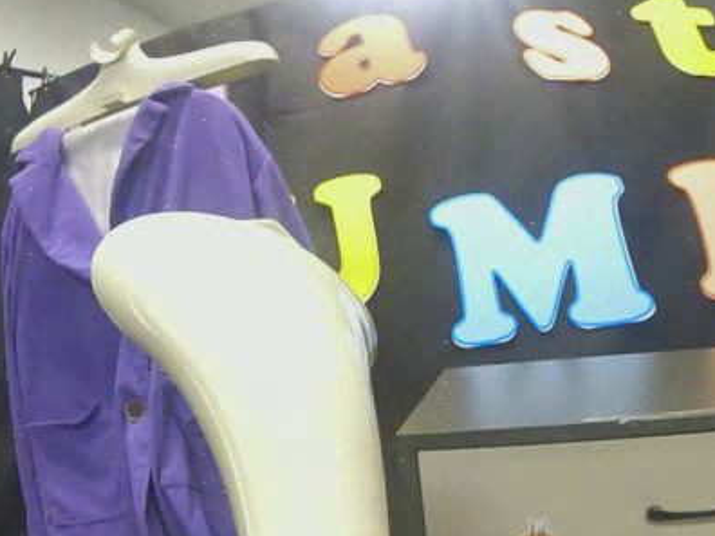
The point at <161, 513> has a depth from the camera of 50.7 cm.
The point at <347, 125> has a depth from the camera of 114.1 cm.
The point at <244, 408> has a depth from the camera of 11.2 cm.
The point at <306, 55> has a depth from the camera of 120.8 cm.
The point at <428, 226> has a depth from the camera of 104.7 cm.
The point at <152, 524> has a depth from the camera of 49.7 cm.
